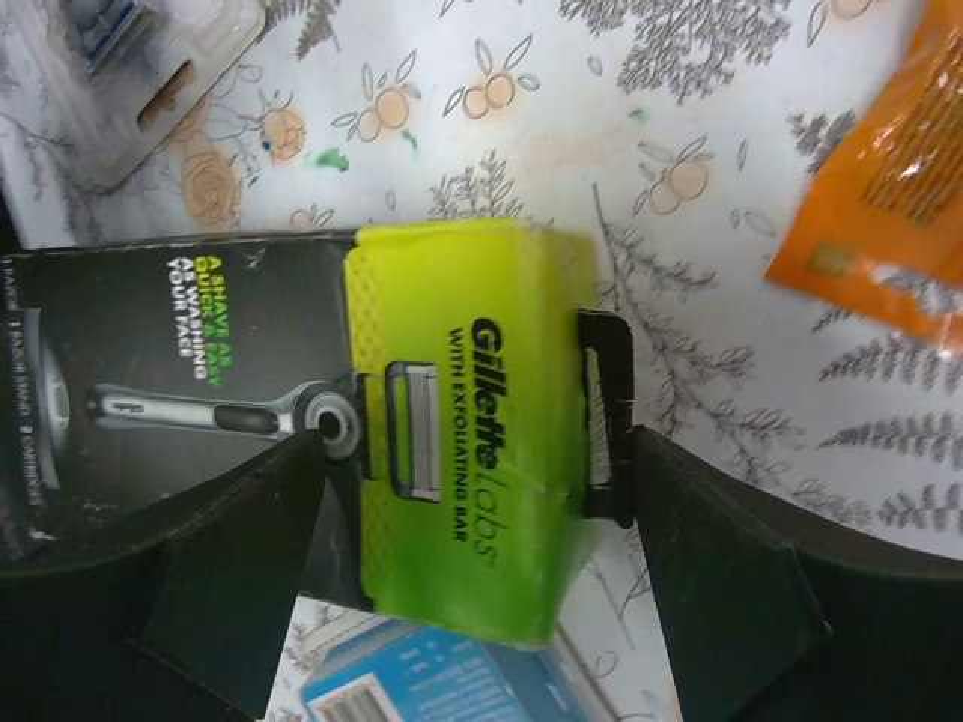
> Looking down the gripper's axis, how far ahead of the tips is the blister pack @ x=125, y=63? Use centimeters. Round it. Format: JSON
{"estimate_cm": 15}
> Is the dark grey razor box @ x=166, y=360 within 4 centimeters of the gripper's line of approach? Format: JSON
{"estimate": false}
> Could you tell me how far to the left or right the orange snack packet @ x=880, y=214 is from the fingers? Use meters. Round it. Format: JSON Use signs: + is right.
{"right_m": 0.09}
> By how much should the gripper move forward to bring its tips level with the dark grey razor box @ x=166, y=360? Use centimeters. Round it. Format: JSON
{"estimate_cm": 3}
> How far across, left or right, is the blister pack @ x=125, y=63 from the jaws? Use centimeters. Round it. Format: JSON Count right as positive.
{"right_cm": -14}
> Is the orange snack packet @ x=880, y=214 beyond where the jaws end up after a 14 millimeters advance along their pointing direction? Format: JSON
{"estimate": true}
